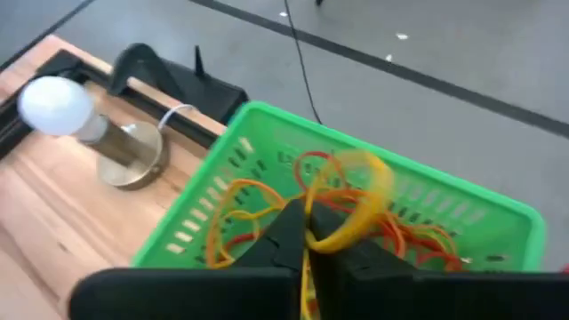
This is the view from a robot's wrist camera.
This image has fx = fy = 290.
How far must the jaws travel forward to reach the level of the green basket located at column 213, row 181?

0.051 m.

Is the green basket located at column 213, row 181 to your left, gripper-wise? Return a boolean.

True

